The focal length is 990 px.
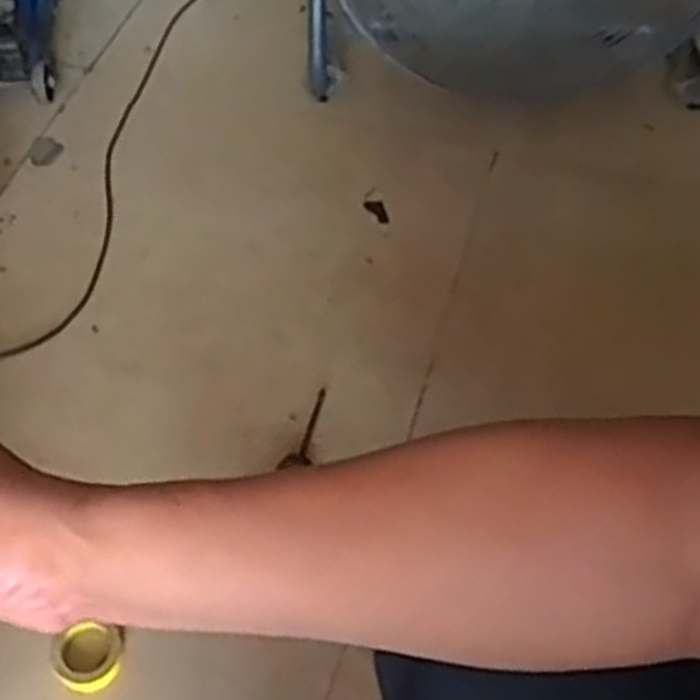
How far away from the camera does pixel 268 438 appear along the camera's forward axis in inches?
40.15

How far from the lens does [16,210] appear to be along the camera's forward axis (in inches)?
47.87

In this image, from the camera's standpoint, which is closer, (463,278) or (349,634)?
(349,634)

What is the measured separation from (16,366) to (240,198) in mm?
347

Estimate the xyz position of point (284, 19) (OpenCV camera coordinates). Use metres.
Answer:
(-0.097, -0.490, 1.418)

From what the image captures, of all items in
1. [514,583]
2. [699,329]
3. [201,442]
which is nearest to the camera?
[514,583]

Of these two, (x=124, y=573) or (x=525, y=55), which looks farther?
(x=525, y=55)

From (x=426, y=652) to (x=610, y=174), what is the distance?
97.1 centimetres

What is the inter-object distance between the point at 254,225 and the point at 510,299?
12.48 inches

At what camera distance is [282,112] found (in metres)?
1.295

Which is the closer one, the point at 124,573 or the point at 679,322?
the point at 124,573

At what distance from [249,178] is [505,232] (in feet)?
1.068

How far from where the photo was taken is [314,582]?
1.283 feet

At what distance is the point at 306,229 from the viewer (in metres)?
1.203

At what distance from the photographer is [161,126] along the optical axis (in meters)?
1.300

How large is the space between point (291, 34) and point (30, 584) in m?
1.138

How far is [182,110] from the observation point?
1.329 m

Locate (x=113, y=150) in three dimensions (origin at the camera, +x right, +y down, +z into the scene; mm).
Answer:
(-314, -265, 1265)

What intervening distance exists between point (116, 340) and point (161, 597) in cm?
72.8

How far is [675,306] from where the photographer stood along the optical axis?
1.168 metres

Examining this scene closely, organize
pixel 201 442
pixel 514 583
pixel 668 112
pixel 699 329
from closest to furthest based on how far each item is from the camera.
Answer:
pixel 514 583 < pixel 201 442 < pixel 699 329 < pixel 668 112

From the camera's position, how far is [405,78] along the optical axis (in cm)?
125.6

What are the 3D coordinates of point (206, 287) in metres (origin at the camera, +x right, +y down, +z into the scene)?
(-0.169, -0.074, 1.142)
